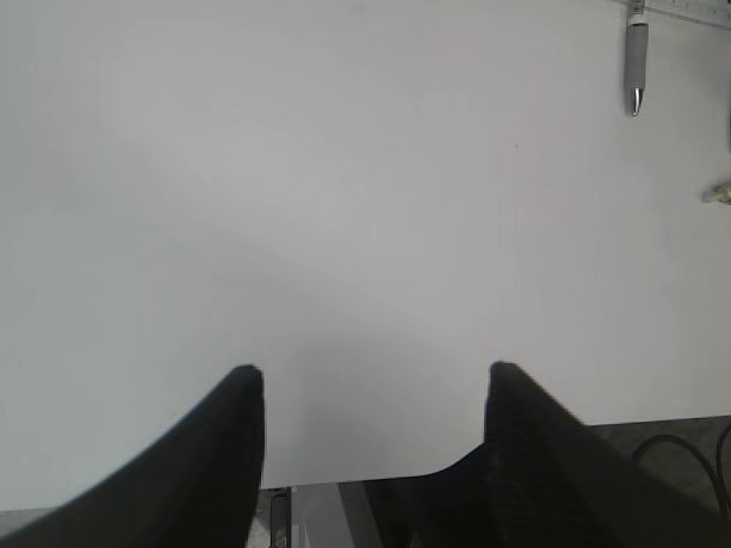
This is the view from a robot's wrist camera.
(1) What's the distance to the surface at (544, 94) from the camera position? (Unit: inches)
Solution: 14.3 inches.
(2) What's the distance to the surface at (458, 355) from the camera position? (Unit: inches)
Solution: 14.7 inches.
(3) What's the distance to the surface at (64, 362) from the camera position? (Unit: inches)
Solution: 13.2 inches.
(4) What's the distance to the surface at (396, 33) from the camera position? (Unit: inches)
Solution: 13.5 inches.
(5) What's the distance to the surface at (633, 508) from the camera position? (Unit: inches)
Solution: 2.8 inches.
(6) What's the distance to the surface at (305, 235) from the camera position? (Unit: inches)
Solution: 13.7 inches.
